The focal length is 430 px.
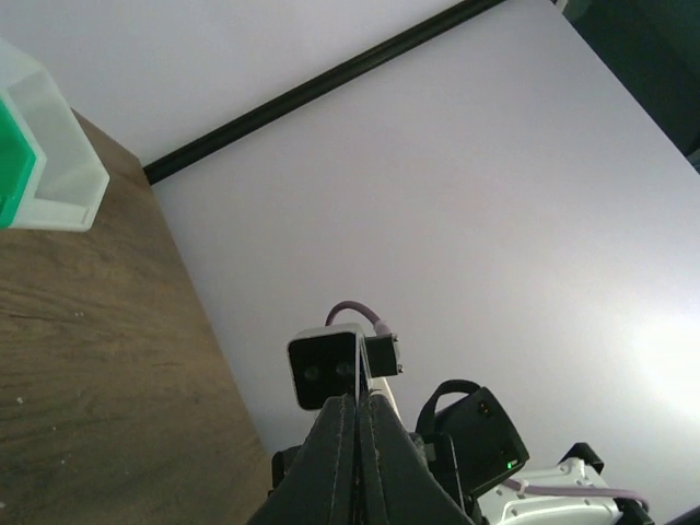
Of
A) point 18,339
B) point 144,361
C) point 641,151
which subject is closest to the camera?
point 18,339

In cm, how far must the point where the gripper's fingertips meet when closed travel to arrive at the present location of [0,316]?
38.4

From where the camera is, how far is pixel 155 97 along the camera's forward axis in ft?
2.440

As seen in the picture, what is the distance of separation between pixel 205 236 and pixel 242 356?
255 millimetres

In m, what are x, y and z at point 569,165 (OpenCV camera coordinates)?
(0.423, -0.198, 0.838)

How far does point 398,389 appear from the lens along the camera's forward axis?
2.535ft

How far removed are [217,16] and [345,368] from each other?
652mm

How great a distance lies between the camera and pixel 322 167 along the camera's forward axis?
2.893ft

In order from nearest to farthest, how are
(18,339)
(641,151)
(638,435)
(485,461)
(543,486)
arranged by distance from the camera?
(485,461) → (18,339) → (543,486) → (638,435) → (641,151)

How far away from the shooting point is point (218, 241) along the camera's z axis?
865mm

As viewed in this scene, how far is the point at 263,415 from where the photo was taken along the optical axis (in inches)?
30.63

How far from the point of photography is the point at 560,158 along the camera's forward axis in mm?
843

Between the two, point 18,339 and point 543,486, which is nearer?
point 18,339

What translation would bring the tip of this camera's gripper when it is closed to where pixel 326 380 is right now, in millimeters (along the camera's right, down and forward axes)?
(-16, 28, 141)

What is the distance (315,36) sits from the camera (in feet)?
2.623

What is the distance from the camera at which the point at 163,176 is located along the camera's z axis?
902mm

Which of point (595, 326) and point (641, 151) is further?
point (641, 151)

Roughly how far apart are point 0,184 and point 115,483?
0.272 m

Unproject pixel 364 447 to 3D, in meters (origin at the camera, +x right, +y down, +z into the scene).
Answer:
(0.002, 0.030, 0.070)

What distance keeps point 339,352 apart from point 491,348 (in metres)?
0.607

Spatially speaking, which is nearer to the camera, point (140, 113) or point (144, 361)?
point (144, 361)

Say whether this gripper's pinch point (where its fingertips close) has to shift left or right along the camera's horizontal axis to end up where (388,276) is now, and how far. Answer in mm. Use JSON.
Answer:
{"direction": "right", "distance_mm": 65}

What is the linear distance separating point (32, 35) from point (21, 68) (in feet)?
0.522

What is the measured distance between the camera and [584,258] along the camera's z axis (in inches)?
31.31

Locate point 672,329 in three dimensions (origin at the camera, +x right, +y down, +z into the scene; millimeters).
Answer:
(566, 113, 754)

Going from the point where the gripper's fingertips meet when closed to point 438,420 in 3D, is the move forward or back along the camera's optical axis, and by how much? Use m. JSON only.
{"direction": "forward", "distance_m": 0.211}

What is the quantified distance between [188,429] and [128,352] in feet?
0.399
